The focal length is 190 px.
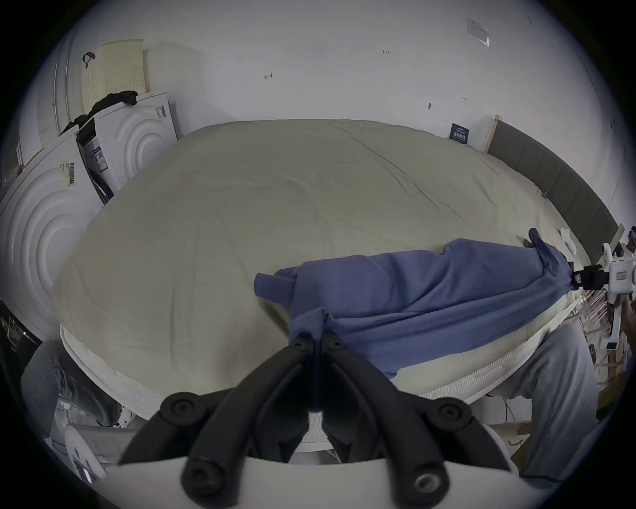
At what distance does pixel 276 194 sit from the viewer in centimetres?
29.4

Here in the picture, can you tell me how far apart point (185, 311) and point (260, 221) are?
152 mm

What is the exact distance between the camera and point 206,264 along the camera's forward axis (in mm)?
203

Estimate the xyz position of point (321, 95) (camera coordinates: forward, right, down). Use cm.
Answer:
(79.8, 1.9, -89.2)

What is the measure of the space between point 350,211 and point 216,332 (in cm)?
23.0

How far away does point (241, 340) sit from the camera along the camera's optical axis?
0.15 m

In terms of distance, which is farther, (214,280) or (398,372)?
(214,280)

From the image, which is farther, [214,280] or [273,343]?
[214,280]

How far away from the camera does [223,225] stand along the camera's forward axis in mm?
247

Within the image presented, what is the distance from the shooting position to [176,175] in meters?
0.38

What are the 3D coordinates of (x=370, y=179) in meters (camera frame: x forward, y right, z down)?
(0.338, 0.102, -0.149)

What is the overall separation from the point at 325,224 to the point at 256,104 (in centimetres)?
105.8

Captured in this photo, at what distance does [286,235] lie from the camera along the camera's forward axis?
235 mm

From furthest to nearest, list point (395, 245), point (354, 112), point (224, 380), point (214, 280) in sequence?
1. point (354, 112)
2. point (395, 245)
3. point (214, 280)
4. point (224, 380)

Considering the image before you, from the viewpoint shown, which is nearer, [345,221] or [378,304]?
[378,304]

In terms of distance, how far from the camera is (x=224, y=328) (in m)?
0.16

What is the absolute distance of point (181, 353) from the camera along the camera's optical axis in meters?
0.14

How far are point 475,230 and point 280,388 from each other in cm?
37.1

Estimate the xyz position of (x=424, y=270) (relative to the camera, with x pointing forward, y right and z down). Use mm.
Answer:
(162, 102, 14)

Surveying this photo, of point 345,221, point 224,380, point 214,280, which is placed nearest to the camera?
point 224,380

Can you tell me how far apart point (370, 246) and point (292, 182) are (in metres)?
0.19

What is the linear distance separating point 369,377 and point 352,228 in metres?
0.20

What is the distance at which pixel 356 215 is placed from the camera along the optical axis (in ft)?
0.86
